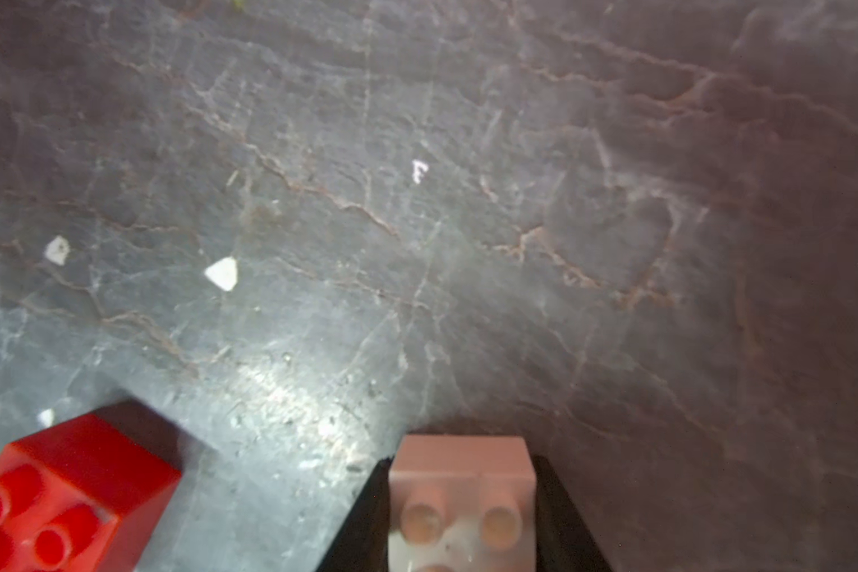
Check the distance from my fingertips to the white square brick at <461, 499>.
approximately 15 millimetres
